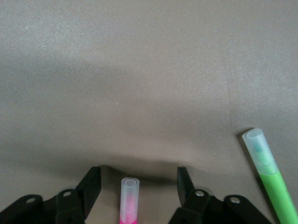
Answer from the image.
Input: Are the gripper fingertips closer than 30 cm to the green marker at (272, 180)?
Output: Yes
